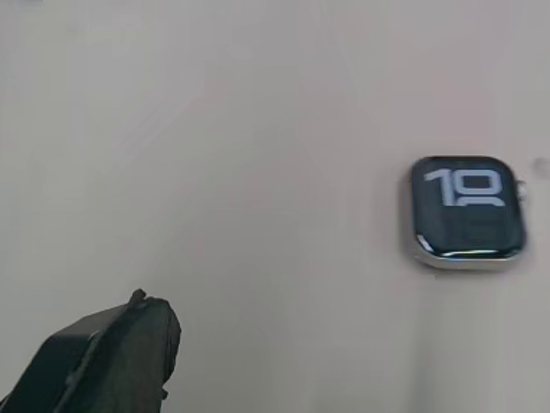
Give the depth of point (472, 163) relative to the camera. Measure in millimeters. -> About 192 mm.
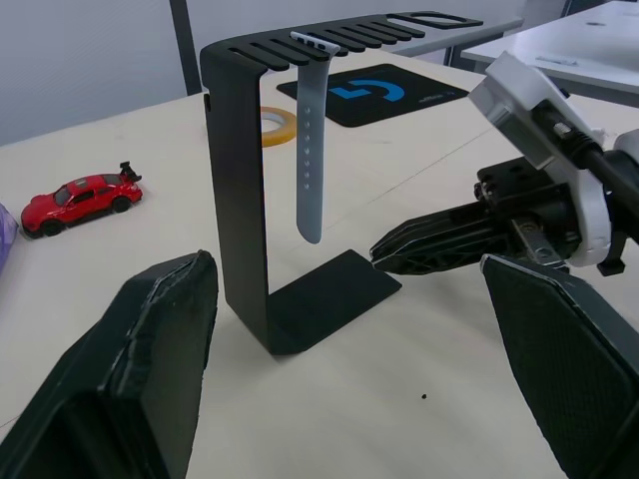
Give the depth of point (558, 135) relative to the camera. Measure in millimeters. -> About 168 mm.
